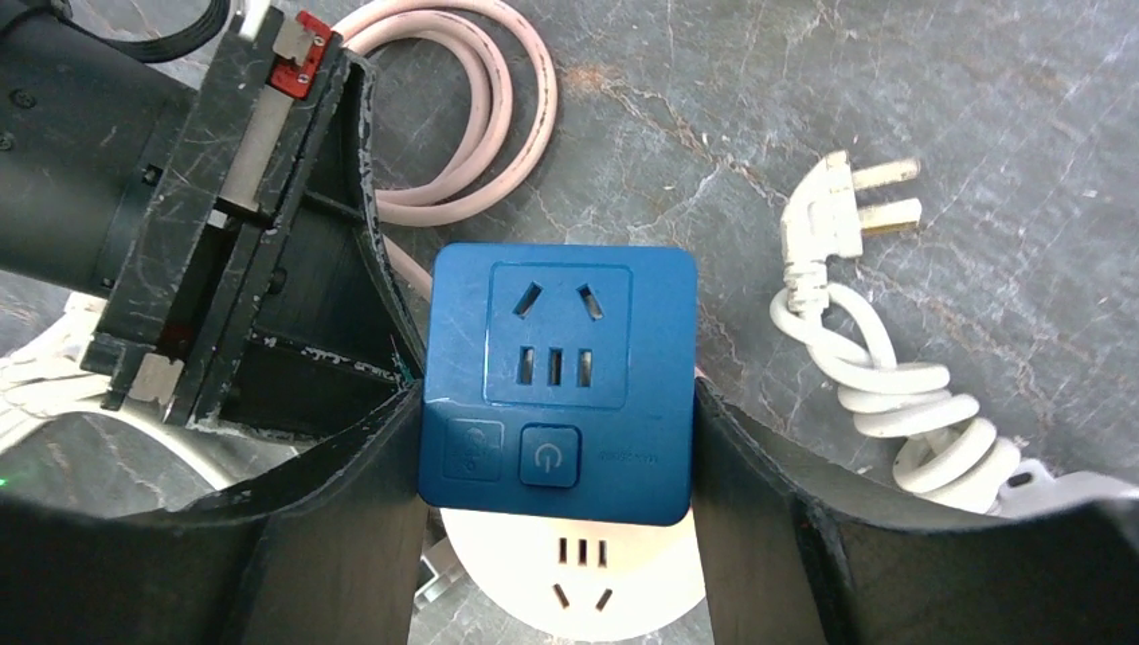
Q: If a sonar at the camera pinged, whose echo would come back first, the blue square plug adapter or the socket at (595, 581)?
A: the blue square plug adapter
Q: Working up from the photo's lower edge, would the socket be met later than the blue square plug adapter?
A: no
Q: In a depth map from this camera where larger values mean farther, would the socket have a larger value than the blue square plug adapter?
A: yes
